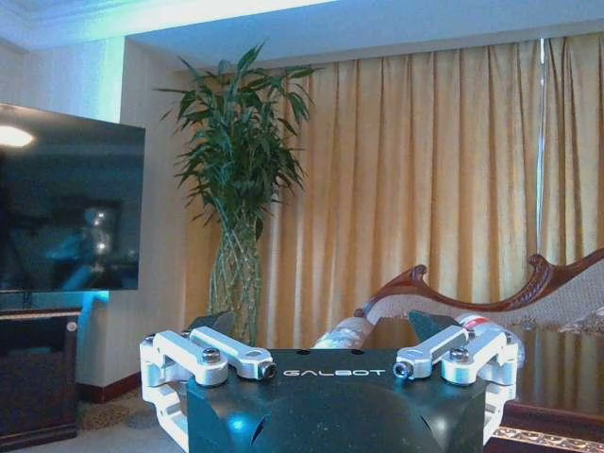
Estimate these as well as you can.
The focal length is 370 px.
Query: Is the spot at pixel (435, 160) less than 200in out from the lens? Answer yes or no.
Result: yes
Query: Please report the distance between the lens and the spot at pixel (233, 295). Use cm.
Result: 222.4cm
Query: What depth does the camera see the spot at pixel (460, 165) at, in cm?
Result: 244.5cm
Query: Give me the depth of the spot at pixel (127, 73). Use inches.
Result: 92.9in
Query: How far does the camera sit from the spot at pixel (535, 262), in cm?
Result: 183.0cm
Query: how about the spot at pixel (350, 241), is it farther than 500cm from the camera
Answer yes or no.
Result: no
